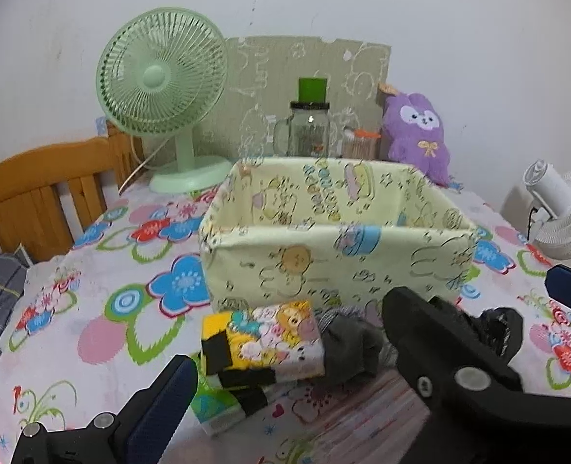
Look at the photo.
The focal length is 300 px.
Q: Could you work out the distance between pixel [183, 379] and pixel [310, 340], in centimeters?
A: 9.0 cm
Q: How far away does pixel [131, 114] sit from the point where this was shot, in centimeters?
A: 40.3 cm
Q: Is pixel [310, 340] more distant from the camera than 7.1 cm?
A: yes
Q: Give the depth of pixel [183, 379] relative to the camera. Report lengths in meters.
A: 0.096 m
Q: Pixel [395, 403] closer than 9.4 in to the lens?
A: yes
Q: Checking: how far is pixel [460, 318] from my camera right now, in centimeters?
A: 18.8 cm
